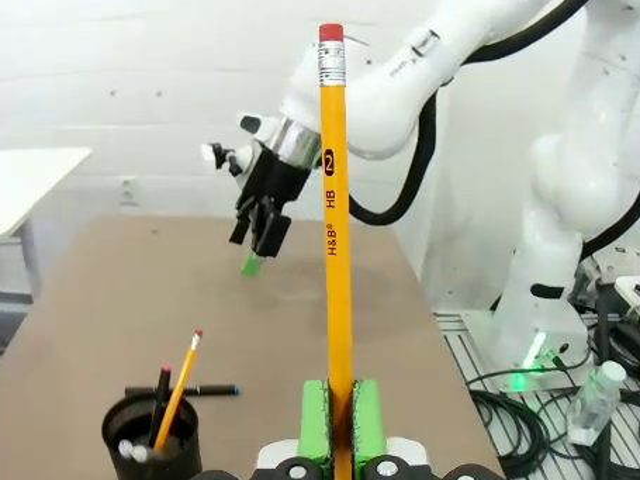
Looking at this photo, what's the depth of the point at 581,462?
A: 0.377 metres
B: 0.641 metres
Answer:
B: 0.641 metres
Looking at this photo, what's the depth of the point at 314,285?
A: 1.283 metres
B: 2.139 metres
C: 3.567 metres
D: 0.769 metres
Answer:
D: 0.769 metres
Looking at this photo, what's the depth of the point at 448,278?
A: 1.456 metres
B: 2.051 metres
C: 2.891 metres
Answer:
B: 2.051 metres
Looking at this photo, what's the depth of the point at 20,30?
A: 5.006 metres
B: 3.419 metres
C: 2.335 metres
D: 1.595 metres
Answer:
D: 1.595 metres
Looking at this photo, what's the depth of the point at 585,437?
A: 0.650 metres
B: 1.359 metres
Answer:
A: 0.650 metres
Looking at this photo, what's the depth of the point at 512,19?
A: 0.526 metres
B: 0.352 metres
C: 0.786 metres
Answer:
A: 0.526 metres
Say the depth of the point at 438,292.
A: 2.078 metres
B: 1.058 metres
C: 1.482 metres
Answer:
A: 2.078 metres
